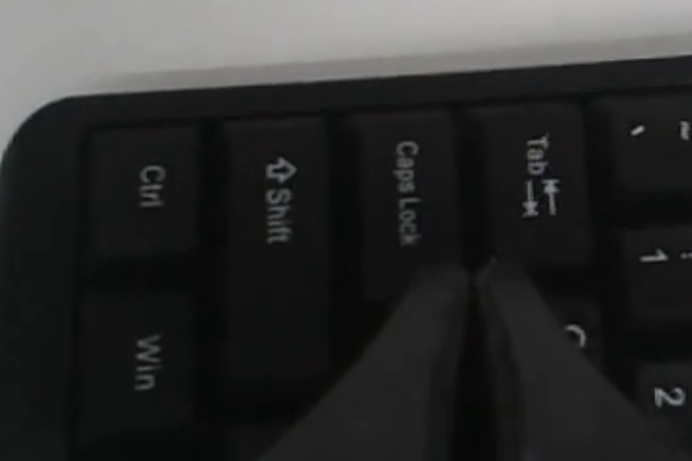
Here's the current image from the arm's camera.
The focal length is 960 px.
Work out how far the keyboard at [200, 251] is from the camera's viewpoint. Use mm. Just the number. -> 139
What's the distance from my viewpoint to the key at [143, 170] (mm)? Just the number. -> 142
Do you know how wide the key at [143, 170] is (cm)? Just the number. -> 1.6
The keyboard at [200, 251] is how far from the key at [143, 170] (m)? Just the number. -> 0.015
